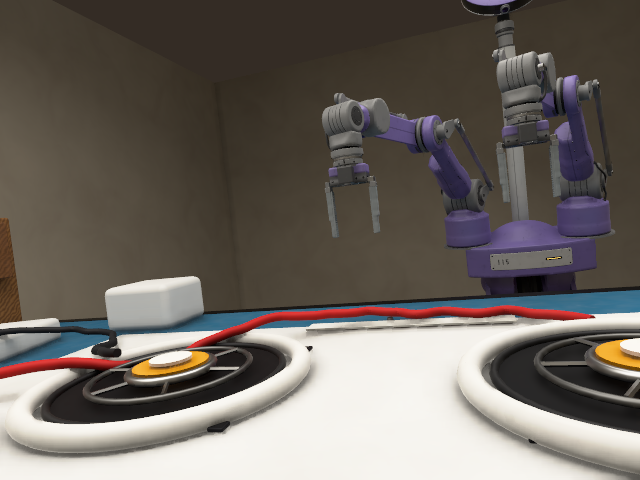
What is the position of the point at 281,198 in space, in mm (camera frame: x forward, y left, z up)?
(4962, 421, 454)

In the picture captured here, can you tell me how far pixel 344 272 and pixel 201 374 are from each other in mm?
4243

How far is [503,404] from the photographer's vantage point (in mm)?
388

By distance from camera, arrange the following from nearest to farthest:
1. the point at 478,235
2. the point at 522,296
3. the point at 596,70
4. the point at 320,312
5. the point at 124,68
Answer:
the point at 320,312 < the point at 522,296 < the point at 478,235 < the point at 124,68 < the point at 596,70

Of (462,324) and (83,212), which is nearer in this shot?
(462,324)

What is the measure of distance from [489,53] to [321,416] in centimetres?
452.9

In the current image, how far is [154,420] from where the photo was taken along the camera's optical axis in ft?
1.440

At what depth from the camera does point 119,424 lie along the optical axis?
1.434 ft

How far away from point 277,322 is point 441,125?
69.7cm

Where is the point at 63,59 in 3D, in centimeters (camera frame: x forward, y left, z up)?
(313.9, 177.5, 124.9)

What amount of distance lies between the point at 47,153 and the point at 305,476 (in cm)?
321.5

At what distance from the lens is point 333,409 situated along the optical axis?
0.474 meters

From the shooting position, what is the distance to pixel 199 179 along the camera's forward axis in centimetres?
462.6

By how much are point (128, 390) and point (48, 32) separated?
332.0 cm

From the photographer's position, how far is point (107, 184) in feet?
11.200

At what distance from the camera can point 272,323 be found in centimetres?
110.0

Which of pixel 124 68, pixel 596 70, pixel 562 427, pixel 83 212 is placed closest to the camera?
pixel 562 427

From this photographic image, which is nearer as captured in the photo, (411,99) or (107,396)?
(107,396)

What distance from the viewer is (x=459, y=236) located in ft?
4.941

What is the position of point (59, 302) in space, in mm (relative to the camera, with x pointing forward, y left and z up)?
(2915, 1674, -402)

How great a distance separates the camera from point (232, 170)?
5.118 metres

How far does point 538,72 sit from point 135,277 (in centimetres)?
337.4

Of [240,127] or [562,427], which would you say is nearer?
[562,427]
